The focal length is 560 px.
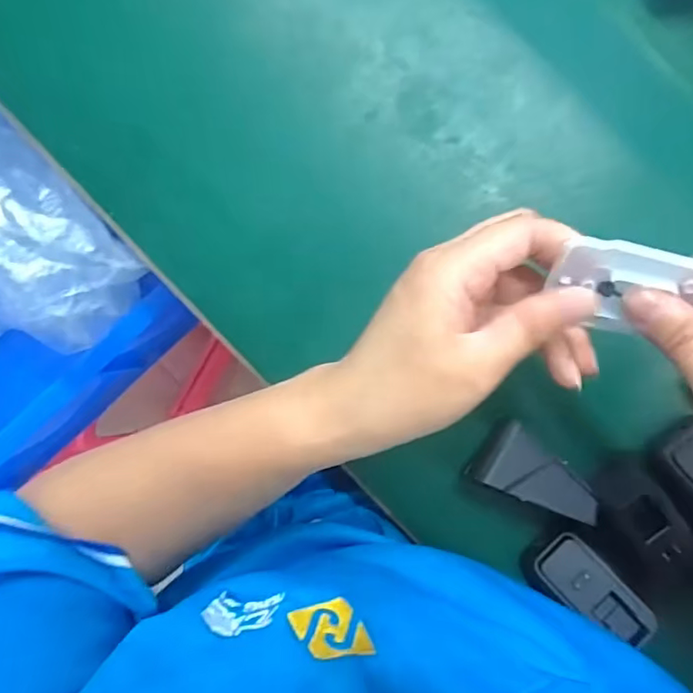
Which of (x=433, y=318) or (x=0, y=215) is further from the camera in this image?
(x=0, y=215)

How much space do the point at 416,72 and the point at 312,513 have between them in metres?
0.294

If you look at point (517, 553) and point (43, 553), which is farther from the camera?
point (517, 553)

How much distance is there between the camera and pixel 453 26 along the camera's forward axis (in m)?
0.320

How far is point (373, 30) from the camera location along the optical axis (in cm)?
32.7

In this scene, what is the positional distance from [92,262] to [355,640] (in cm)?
26.1

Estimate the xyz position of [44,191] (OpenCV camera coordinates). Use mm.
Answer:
(-178, -93, 341)

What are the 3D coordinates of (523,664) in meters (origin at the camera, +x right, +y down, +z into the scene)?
(0.068, 0.120, 0.212)

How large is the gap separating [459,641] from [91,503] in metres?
0.174

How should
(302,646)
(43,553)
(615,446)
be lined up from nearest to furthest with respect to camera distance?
1. (302,646)
2. (43,553)
3. (615,446)

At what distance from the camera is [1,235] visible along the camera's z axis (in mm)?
323

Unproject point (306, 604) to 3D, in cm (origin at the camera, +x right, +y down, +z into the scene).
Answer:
(-1.4, 9.4, 21.0)

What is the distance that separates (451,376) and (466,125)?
0.188 meters

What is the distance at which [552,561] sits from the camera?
304mm

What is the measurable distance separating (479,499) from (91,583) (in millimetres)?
204

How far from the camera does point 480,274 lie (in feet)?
0.676

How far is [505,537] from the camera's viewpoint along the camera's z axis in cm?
32.6

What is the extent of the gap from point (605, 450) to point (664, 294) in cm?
13.2

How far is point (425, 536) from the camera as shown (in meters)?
0.329

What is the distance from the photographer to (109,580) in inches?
10.22

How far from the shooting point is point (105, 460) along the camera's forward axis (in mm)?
270

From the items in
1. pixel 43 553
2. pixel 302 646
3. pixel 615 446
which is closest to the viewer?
pixel 302 646

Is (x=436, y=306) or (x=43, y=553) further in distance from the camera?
(x=43, y=553)
